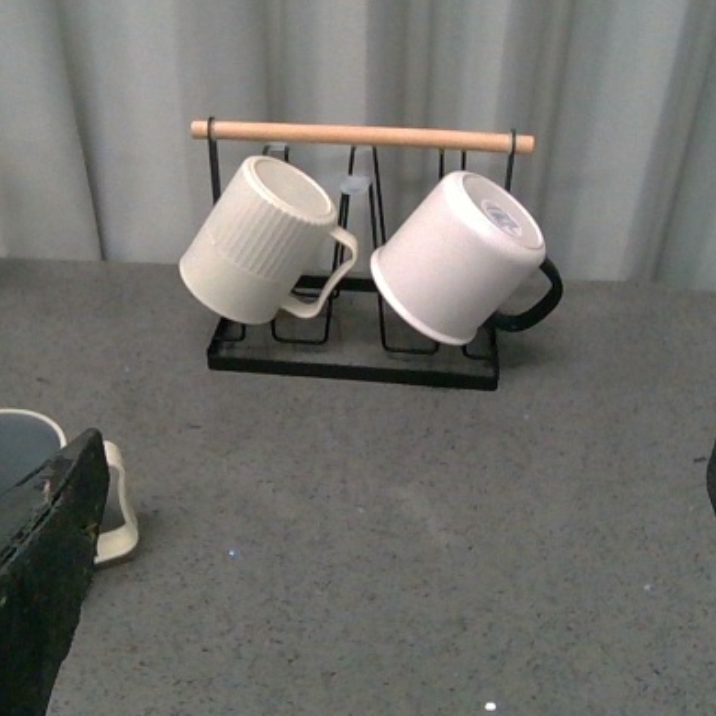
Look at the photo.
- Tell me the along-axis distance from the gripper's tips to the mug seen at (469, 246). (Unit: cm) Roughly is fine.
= 34
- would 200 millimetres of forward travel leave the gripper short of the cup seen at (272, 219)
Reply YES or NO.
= YES
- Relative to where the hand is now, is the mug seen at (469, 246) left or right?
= right
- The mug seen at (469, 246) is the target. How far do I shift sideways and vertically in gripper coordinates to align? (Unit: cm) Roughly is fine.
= right: 8, down: 14
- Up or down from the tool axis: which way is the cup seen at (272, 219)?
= down
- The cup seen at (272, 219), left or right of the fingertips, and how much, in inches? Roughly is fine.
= left: 2
